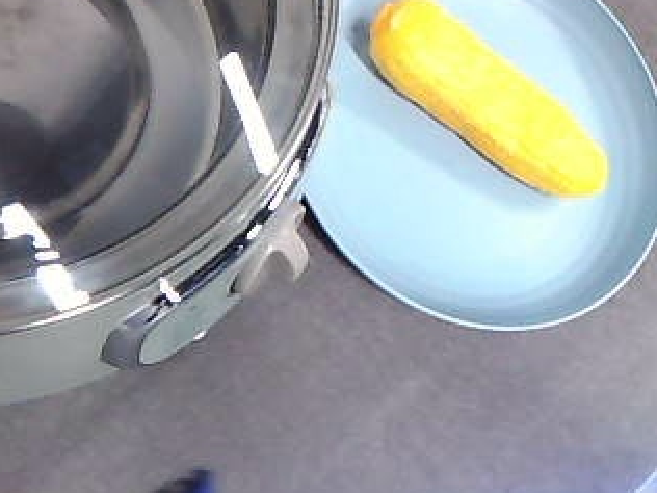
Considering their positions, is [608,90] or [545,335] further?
[608,90]

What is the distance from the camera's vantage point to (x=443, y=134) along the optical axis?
46.0cm

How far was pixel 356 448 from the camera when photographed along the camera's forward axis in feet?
1.369

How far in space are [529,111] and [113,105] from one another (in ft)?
0.600

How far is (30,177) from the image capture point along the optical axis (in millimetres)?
367

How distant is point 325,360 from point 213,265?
135 mm

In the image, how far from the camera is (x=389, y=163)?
1.477 ft

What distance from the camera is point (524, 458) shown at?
17.04 inches

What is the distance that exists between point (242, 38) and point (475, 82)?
118 millimetres

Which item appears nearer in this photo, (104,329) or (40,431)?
(104,329)

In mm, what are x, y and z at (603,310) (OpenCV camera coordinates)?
(138, 32, 462)

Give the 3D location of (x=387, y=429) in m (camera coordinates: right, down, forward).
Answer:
(0.026, 0.083, 0.423)

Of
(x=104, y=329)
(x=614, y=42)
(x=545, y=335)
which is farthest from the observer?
(x=614, y=42)

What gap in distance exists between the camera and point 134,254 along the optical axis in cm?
28.5

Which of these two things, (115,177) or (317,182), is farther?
(317,182)

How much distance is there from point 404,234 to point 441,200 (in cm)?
2.6

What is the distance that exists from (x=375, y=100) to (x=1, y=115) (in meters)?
0.167

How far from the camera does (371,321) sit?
435mm

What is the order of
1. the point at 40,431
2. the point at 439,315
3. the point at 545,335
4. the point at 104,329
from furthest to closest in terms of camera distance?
the point at 545,335 > the point at 439,315 > the point at 40,431 > the point at 104,329

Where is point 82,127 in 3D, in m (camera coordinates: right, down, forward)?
(-0.092, -0.044, 0.374)

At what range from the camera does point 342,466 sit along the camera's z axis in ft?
1.357

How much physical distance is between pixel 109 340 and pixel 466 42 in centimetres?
21.8

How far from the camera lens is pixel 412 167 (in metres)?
0.452
